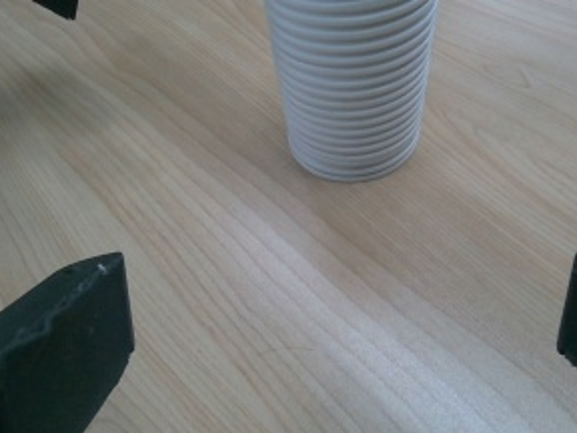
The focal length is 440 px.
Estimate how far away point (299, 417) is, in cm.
16.6
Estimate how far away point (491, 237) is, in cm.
20.1
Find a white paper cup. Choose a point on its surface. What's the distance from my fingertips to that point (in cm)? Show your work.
Where the fingertips would meet: at (340, 265), depth ≈ 11.2 cm
White paper cup: at (349, 45), depth ≈ 16.6 cm
Forward = object depth - fingertip depth = 16.6 - 11.2 = 5.4 cm
Right of the fingertips ≈ 0.8 cm
Down from the fingertips ≈ -8.1 cm
Straight-line distance = sqrt(forward^2 + right^2 + down^2) = sqrt(5.4^2 + 0.8^2 + (-8.1)^2) = 9.8 cm
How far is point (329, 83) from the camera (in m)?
0.18
